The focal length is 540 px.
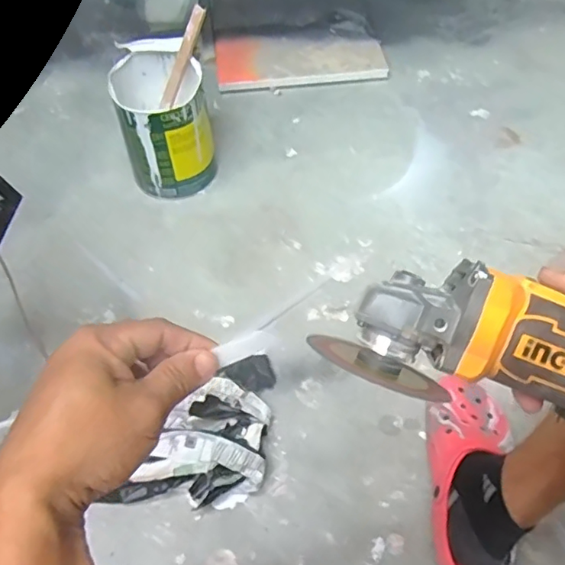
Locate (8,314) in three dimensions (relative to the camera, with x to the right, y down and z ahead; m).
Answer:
(-0.453, 0.052, 0.888)

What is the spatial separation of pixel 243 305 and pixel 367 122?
1.701 feet

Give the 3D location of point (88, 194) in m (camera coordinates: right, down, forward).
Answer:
(-0.374, -0.170, 1.034)

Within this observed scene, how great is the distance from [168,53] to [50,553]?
91.5 centimetres

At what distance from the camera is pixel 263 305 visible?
0.892 meters

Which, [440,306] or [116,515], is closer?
[440,306]

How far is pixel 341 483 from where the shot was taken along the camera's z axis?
726 mm

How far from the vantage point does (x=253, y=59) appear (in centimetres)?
124.8

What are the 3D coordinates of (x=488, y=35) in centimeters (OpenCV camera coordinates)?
(52.3, -62.7, 136.5)

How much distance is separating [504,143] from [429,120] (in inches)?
6.44

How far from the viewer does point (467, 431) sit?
2.239 ft

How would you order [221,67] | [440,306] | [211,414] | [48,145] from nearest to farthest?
1. [440,306]
2. [211,414]
3. [48,145]
4. [221,67]

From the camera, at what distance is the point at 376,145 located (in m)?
1.113

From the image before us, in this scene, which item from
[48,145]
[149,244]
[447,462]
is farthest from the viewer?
[48,145]

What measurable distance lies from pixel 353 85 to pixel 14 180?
737 mm

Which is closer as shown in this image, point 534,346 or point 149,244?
point 534,346

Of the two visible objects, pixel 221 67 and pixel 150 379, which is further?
pixel 221 67

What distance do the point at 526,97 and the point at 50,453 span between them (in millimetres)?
1299

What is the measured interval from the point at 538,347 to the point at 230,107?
1.008m

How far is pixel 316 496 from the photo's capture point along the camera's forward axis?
71.7 cm

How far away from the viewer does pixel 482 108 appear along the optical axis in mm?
1181

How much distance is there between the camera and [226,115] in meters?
1.177

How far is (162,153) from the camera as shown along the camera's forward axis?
93.0cm
